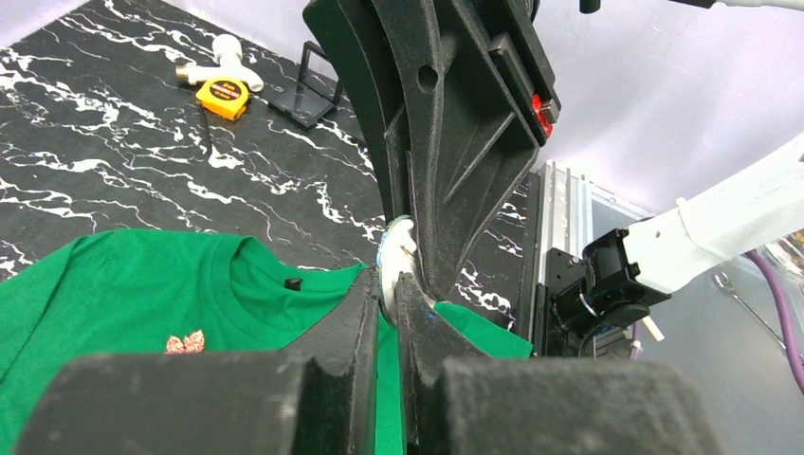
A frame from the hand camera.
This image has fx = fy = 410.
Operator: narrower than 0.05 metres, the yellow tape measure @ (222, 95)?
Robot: No
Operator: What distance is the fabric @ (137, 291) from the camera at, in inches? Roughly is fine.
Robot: 15 inches
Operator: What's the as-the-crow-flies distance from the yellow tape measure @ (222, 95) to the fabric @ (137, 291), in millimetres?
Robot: 279 millimetres
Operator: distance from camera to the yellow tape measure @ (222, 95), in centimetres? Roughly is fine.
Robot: 53 centimetres
